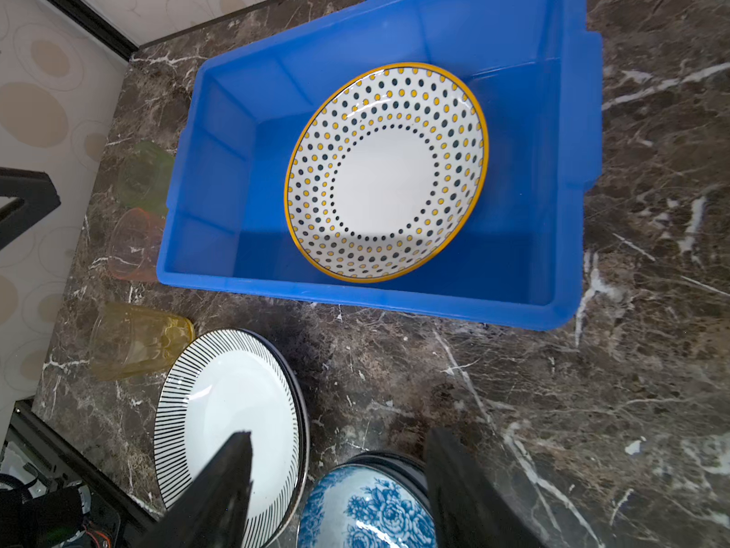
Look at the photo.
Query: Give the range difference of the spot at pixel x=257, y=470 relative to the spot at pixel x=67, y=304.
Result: -0.224 m
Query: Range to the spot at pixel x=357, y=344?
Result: 0.315 m
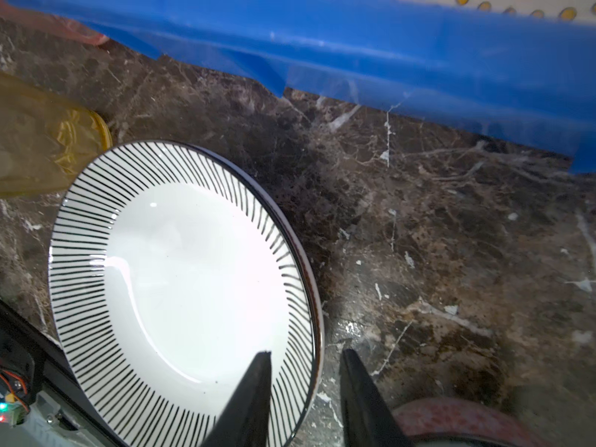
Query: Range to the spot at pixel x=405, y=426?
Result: 0.113 m
